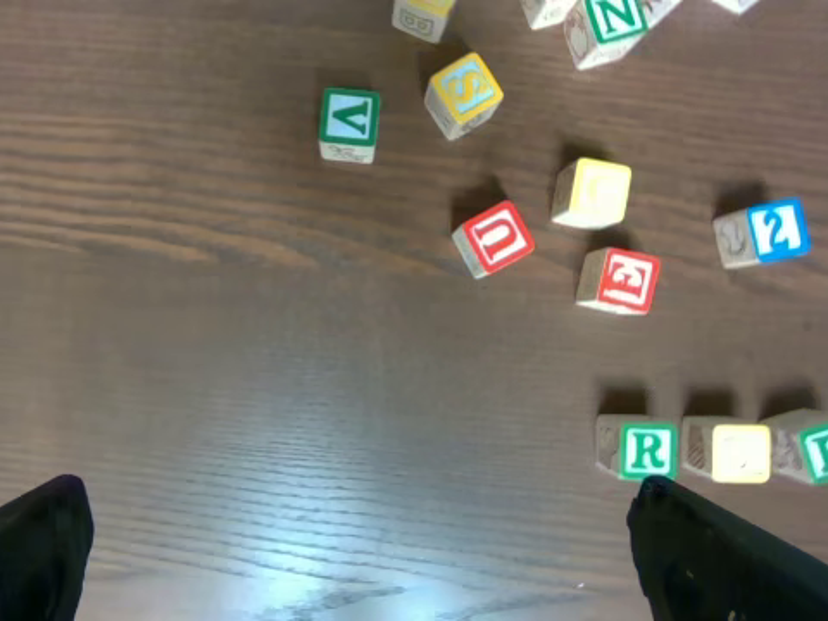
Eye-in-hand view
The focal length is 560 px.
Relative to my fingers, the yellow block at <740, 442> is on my right.
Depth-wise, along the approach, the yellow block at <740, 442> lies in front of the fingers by 16 centimetres.
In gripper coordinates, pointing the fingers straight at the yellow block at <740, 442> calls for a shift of 20 centimetres right and 12 centimetres down.
